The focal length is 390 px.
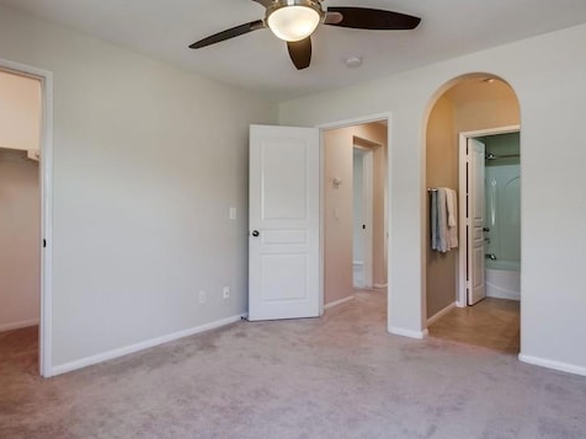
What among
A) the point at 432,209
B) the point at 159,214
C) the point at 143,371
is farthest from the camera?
the point at 432,209

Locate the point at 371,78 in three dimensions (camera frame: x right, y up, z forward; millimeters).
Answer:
(716, 1322, 3712)

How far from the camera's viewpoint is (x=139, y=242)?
3063 millimetres

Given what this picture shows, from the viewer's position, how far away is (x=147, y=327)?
3.12 metres

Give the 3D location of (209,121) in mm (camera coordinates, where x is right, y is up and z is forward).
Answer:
(-810, 950, 3690)

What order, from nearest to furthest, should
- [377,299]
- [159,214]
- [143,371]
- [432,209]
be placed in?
[143,371] → [159,214] → [432,209] → [377,299]

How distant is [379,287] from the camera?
5973 millimetres

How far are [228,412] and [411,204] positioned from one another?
92.9 inches

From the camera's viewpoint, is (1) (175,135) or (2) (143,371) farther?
(1) (175,135)

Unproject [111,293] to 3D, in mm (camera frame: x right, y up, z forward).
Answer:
(-1404, -570, 2866)

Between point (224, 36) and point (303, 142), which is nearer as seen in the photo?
point (224, 36)

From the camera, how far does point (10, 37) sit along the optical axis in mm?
2324

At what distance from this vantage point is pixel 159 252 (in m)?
3.22

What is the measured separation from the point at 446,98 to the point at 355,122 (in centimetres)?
131

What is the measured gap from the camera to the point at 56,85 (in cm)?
255

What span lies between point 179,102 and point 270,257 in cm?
175

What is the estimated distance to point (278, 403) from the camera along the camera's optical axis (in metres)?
2.24

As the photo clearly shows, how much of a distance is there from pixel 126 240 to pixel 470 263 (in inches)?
157

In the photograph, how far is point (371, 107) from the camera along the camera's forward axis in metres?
3.78

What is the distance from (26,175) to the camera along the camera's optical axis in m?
3.61

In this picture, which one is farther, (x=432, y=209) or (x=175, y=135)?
(x=432, y=209)

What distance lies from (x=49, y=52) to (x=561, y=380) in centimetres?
408

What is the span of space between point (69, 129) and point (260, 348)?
221 centimetres
